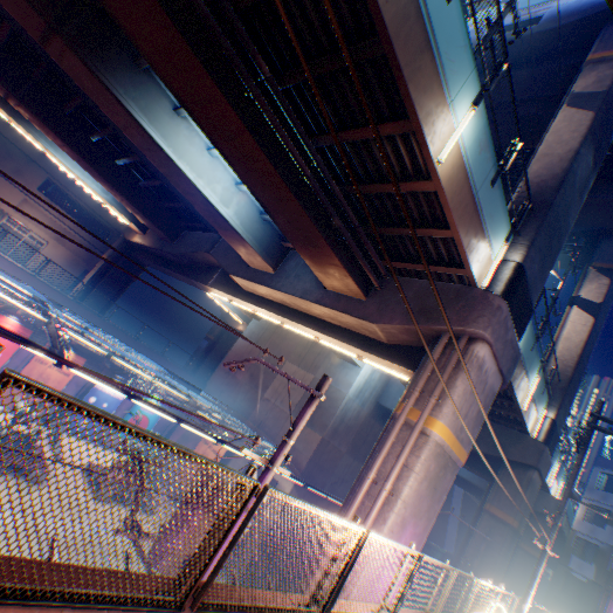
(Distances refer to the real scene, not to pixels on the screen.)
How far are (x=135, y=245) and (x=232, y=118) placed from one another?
25.5m

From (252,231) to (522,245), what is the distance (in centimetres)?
1027

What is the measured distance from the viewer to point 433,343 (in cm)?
1213

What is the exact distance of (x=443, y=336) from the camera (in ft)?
38.7

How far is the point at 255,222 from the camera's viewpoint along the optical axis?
16.2 m

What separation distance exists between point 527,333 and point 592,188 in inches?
577

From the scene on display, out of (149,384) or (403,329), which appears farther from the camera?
(149,384)

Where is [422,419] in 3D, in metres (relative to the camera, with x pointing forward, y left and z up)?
(10.77, -3.25, -3.13)

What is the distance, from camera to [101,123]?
1908 cm

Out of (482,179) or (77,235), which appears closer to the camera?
(482,179)

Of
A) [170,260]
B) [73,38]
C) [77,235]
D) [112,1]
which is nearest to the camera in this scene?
[112,1]

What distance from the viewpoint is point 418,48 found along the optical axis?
723 cm

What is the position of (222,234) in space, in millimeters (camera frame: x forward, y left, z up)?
(17277, 3933, 3405)

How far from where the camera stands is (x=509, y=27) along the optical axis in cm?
1966

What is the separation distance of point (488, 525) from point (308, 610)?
19.9 metres

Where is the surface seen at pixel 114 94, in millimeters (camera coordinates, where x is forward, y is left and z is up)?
(11360, 6099, 6738)

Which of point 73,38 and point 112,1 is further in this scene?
point 73,38

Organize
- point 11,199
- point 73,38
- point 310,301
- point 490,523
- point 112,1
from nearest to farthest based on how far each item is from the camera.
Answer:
1. point 112,1
2. point 73,38
3. point 310,301
4. point 490,523
5. point 11,199

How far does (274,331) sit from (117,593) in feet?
91.3

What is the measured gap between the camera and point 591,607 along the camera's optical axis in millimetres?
29873

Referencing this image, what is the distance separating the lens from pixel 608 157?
74.6 feet

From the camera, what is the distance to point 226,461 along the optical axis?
25.9 meters

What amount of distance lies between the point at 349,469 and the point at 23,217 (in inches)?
1513
